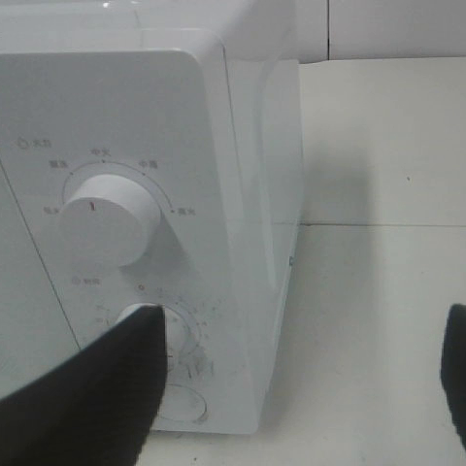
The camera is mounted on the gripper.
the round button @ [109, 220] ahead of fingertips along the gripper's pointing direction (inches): 3.3
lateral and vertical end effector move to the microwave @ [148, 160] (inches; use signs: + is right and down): [-2.5, -0.8]
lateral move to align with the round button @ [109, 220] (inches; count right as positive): -3.1
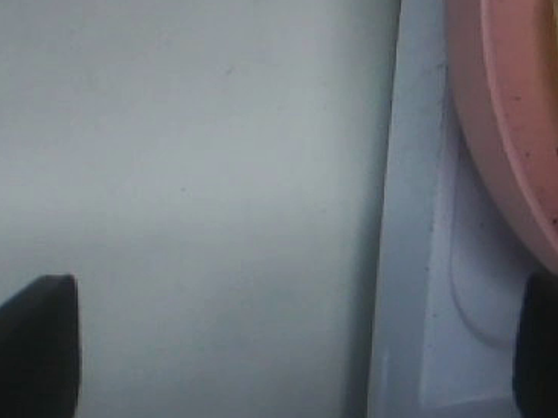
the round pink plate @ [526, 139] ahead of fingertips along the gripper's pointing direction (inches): 4.6
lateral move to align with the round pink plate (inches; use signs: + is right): 2.8
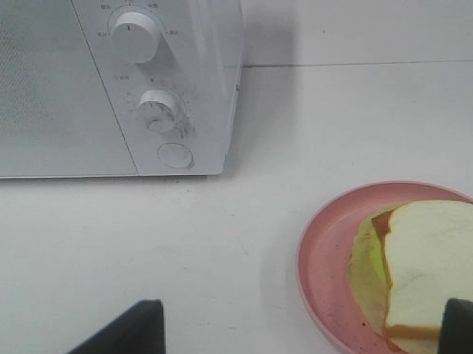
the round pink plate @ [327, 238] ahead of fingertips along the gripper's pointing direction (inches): 12.9
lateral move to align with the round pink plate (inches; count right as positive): 1.2
